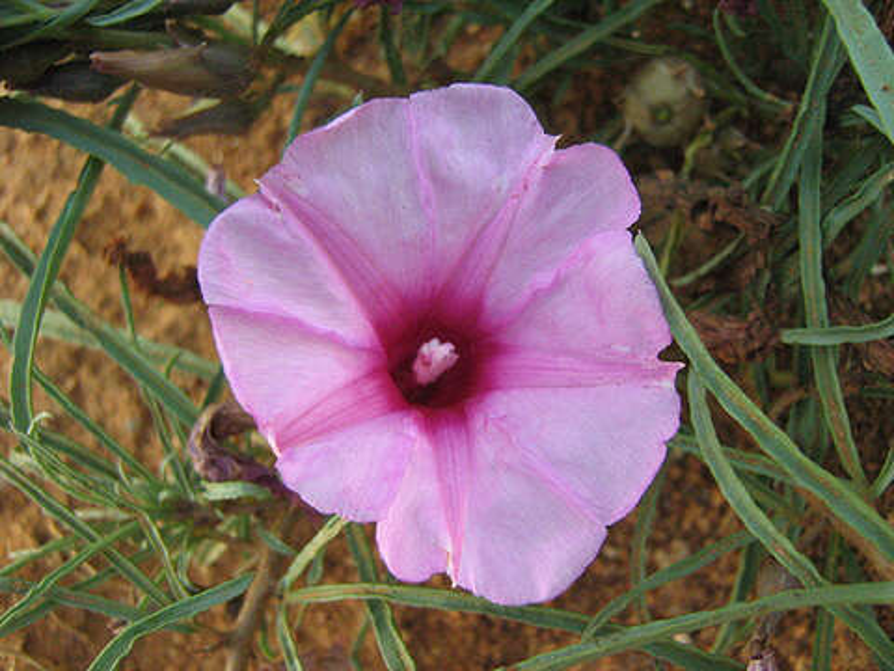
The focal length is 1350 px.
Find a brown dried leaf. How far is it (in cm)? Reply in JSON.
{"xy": [149, 274], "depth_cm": 21.5}
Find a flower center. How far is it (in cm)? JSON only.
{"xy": [434, 364], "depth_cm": 17.0}
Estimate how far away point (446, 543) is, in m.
0.155
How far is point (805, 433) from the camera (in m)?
0.202
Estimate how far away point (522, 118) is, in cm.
15.7
